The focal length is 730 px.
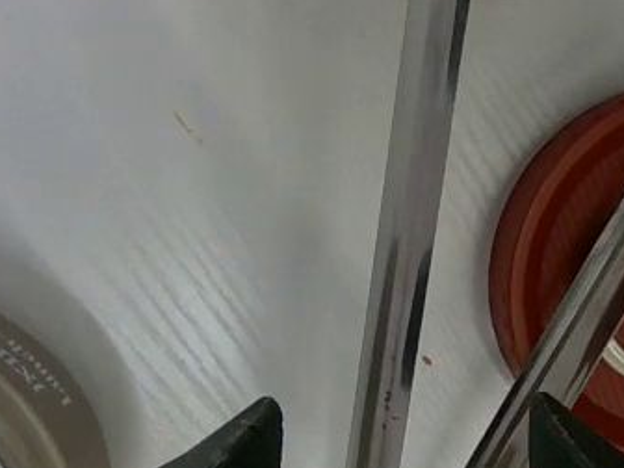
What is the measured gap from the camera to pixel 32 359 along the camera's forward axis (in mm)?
204

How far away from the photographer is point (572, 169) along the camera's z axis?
20.3 centimetres

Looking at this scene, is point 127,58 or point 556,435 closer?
point 556,435

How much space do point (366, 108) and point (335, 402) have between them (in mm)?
90

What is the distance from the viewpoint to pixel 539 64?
21.9 centimetres

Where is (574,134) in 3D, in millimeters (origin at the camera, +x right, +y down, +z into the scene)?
(76, -29, 208)

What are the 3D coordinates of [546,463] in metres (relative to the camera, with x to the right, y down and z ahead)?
(0.041, 0.040, 0.120)

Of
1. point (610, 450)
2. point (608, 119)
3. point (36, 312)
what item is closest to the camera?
point (610, 450)

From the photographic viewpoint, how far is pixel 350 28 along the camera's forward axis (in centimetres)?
21.8

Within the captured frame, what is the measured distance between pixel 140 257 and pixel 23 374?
4.8 centimetres

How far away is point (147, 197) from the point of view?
223mm

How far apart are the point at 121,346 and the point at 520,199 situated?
12.8 centimetres

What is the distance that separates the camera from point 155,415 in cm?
22.8

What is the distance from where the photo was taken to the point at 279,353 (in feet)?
0.742

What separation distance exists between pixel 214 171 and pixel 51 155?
0.046m

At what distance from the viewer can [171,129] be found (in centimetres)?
22.1

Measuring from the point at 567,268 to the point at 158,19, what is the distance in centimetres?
13.7

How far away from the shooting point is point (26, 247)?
22.4cm

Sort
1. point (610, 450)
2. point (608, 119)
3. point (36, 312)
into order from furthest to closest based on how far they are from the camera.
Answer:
1. point (36, 312)
2. point (608, 119)
3. point (610, 450)

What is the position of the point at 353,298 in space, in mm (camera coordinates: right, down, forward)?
(13, 20, 225)

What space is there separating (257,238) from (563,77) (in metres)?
0.104

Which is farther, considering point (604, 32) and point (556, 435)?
point (604, 32)

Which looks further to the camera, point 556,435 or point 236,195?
point 236,195
